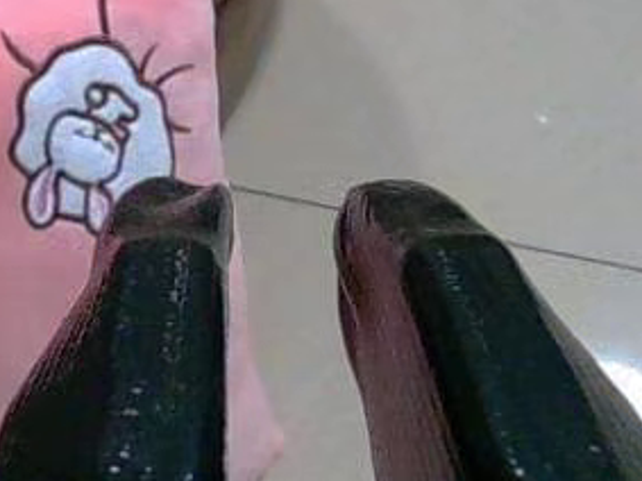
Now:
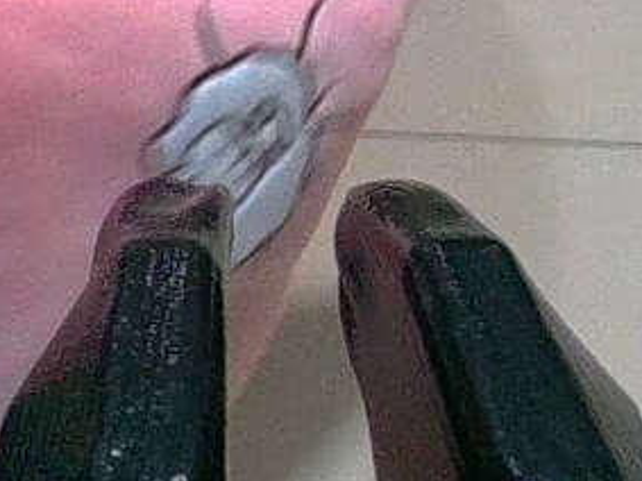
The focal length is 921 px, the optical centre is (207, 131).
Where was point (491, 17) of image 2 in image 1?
[378, 96]
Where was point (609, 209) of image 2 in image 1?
hidden
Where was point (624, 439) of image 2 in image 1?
on the gripper
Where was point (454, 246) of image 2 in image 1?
on the gripper
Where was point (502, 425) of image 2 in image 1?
on the gripper
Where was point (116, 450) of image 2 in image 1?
on the gripper
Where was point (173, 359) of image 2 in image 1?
on the gripper
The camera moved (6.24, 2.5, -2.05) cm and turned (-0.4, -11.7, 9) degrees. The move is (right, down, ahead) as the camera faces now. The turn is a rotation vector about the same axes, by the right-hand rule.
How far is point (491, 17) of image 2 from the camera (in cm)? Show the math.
Match in image 1: (378, 96)
Lens distortion: small
Without the rotation = (378, 96) rotated by (0.4, 11.7, -9) degrees = (574, 44)
Disparity in x = 574 - 491 = 83 px
Pixels from centre = 574 - 207 = 367 px
Depth = (focal length × move right - pixels from centre × move ahead) / disparity = (921 × 6.24 - 367 × (-2.05)) / 83 = (5747.04 - (-752.35)) / 83 = 6499.39 / 83 = 78.3 cm
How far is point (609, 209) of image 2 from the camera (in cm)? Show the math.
Match in image 1: hidden, so can't triangulate
Depth ≈ 64.0 cm
